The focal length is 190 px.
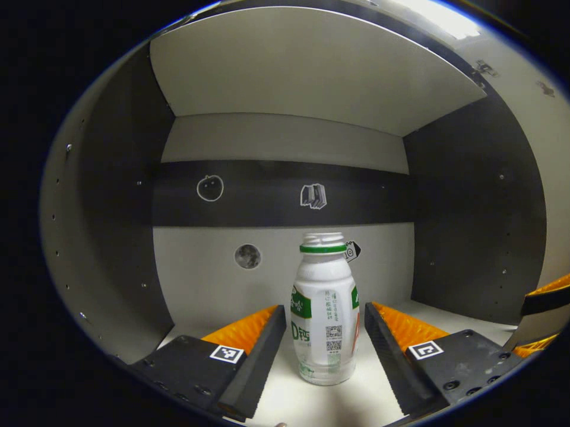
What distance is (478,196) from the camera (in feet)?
0.573

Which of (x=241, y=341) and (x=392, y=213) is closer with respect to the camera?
(x=241, y=341)

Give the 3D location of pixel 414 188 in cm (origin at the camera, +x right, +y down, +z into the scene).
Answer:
(27.0, -6.2, 32.9)

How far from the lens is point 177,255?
0.259m

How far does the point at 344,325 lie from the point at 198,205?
25.7 centimetres

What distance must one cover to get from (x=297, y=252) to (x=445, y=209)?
277 mm

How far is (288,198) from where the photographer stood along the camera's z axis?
0.938 ft

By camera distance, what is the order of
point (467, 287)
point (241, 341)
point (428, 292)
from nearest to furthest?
point (241, 341) < point (467, 287) < point (428, 292)

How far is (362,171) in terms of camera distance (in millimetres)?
312

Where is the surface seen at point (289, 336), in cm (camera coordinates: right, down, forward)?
(-0.4, 22.8, 25.1)

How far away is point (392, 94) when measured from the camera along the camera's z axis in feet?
0.698

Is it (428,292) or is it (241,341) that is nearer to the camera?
(241,341)

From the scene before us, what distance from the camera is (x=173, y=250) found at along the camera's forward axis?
25.9 centimetres

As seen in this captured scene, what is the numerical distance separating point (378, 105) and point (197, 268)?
1.405 feet

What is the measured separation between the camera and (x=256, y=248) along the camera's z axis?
0.274 meters

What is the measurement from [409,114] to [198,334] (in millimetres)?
596

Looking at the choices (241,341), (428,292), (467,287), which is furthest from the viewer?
(428,292)

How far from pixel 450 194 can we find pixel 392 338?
0.989ft

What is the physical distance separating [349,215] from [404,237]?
0.470 feet

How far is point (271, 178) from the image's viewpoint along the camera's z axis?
11.25 inches

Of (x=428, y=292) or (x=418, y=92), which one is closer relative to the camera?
(x=418, y=92)

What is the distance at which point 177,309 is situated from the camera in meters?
0.251

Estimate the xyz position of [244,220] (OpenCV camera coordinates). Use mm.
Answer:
(-59, 12, 275)
